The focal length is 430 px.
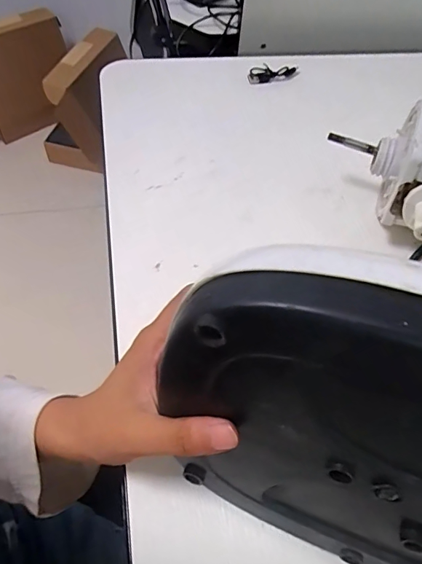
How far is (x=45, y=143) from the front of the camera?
1.403 m

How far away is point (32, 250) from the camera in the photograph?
128.0cm

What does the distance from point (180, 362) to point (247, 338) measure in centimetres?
4.1

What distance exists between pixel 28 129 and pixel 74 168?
193 mm

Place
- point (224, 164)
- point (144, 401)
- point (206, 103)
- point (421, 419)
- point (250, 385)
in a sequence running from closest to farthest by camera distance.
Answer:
point (421, 419) → point (250, 385) → point (144, 401) → point (224, 164) → point (206, 103)

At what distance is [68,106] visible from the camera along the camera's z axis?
4.142 feet

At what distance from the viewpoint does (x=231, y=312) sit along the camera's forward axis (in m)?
0.149

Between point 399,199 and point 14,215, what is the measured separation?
1176 millimetres

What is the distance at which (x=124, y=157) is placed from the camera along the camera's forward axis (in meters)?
0.445

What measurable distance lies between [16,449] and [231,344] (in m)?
0.184

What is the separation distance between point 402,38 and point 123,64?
0.433m

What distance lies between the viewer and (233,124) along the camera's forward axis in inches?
19.29

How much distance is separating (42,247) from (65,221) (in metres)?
0.105

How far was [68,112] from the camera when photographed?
1.288 metres

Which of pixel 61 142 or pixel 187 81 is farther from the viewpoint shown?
pixel 61 142

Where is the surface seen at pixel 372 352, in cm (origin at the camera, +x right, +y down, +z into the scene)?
(5.2, 2.3, 13.7)

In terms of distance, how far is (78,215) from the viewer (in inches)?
51.58

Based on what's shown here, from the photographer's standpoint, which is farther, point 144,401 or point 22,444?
point 22,444

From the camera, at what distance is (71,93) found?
1.214 meters

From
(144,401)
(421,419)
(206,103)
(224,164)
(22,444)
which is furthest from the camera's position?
(206,103)

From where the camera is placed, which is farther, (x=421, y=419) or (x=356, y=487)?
(x=356, y=487)

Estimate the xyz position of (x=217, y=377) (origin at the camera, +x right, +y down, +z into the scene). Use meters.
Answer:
(0.003, 0.039, 0.174)

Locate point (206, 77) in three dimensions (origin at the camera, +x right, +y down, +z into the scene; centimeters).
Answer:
(-0.5, -25.9, 54.4)
